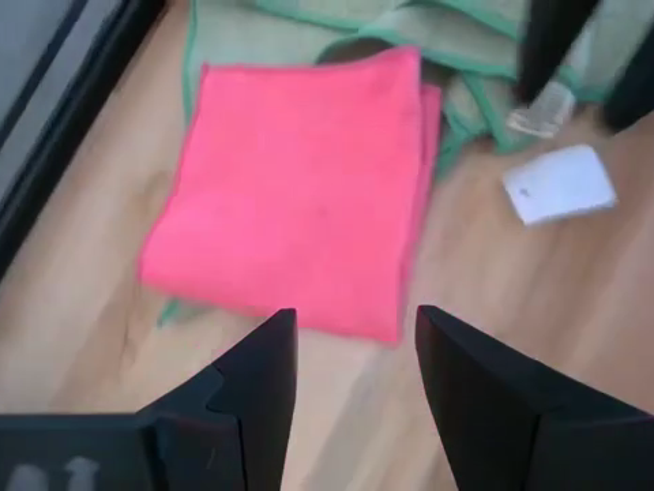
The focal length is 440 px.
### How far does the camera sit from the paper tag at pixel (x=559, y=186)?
Looks like 0.233 m.

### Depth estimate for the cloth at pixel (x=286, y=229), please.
I'd say 0.248 m.

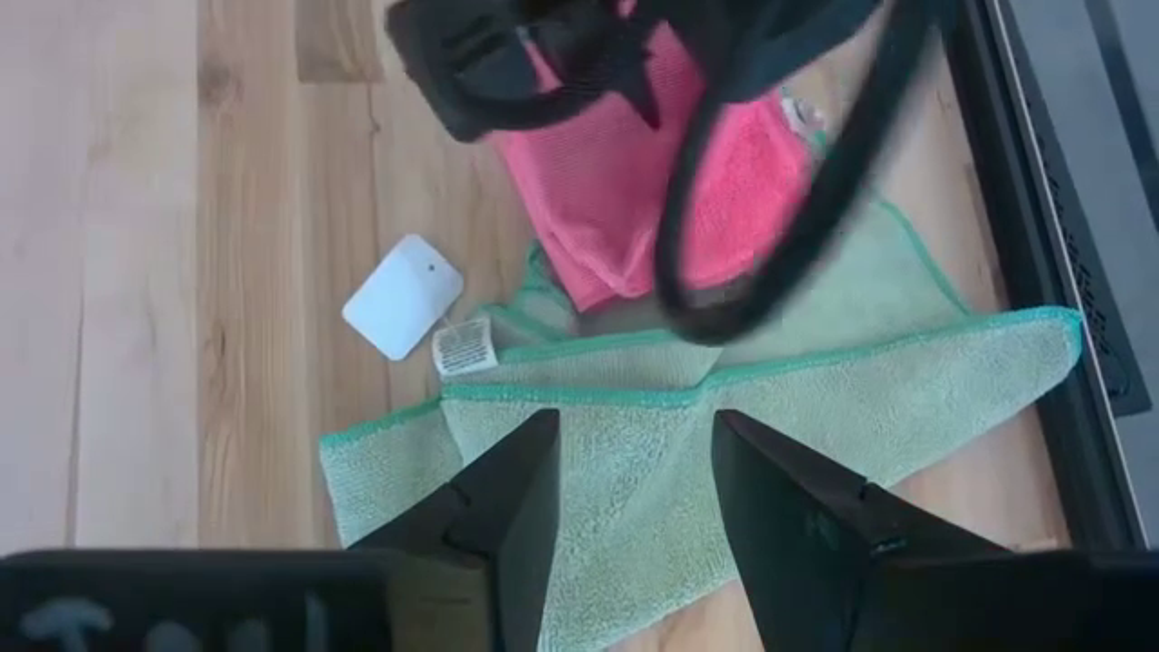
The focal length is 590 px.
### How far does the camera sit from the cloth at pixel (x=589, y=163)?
Looks like 0.266 m.

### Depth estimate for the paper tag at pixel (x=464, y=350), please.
I'd say 0.237 m.

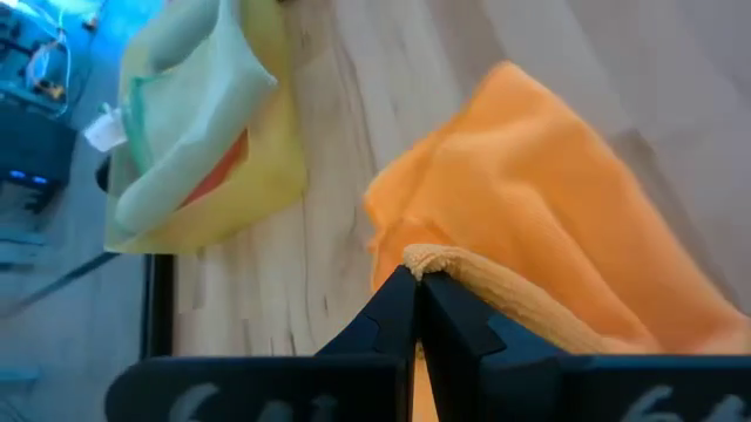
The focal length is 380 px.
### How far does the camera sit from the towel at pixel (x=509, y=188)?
Looks like 0.201 m.

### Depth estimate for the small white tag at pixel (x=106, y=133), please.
I'd say 0.365 m.

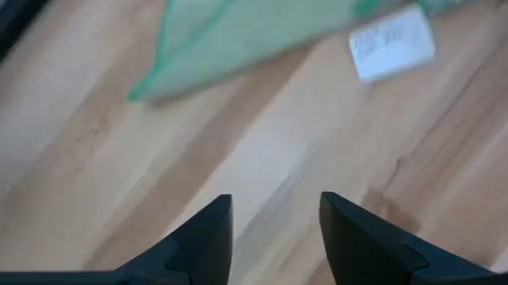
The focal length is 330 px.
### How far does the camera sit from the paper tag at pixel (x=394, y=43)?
Looks like 0.228 m.

